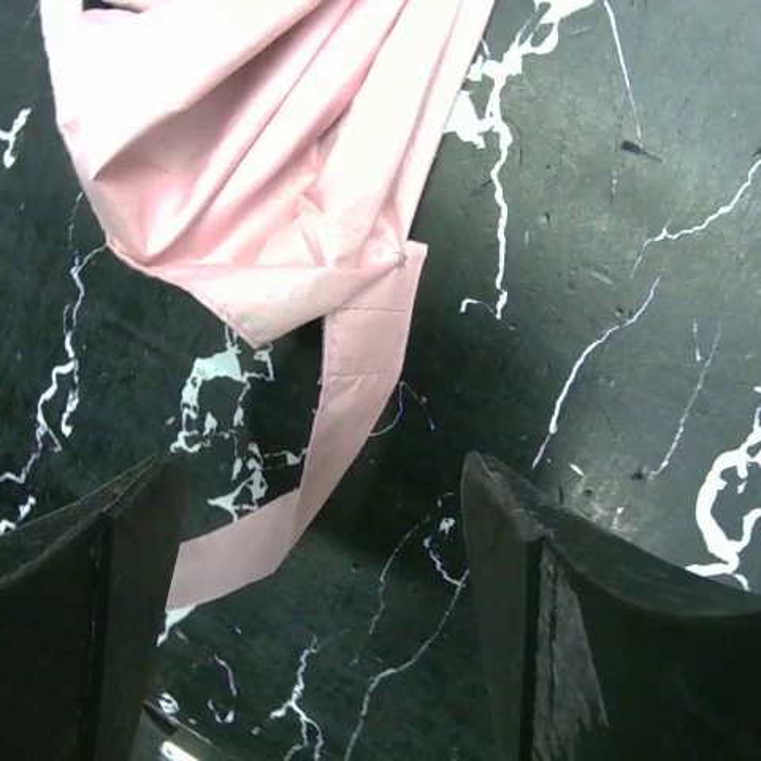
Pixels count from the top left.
1. Determine the axial distance between the fingertips and the pink fabric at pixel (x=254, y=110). Give it in centimetres.
Around 6.7 cm
2. pointing line of jaws within 2 cm of the pink fabric
Write 1 for yes and 0 for no.
0
